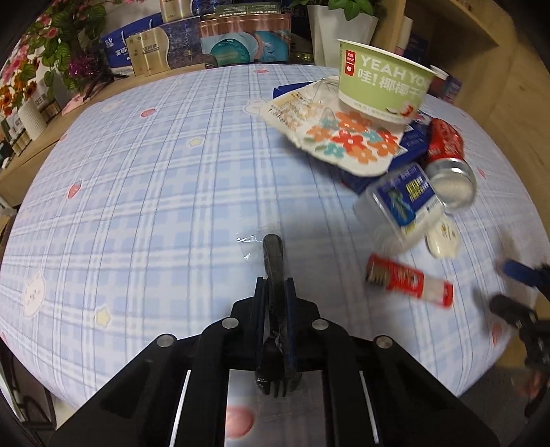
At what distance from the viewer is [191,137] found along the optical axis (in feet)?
0.691

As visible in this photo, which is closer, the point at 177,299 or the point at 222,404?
the point at 222,404

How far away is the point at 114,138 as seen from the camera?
22.3cm

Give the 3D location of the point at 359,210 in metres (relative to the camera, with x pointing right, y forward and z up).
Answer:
(0.068, 0.158, 0.014)

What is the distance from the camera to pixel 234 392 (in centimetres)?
9.7

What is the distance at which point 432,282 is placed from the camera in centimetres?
13.0

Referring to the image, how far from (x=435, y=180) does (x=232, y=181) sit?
7.31 inches

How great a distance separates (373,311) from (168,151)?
0.241m

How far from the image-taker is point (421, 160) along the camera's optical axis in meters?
0.157

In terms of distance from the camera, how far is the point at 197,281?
0.132m

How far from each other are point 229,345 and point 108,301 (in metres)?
0.122

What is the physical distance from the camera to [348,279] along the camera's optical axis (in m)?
0.136

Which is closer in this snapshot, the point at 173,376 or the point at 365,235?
the point at 173,376

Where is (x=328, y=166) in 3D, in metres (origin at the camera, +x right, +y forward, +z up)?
(0.052, 0.190, 0.058)

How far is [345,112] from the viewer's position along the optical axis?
16.0 centimetres

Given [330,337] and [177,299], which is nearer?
[330,337]

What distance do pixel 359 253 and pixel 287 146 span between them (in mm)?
125

